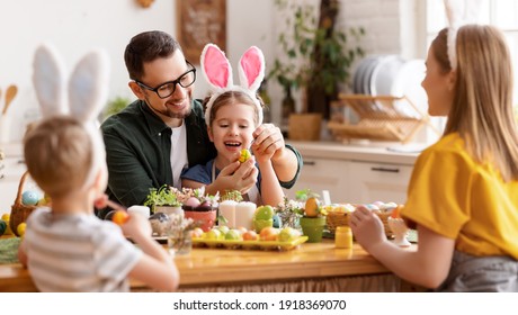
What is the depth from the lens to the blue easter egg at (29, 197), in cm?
291.4
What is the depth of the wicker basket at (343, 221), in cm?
269.5
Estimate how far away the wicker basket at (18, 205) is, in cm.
283.0
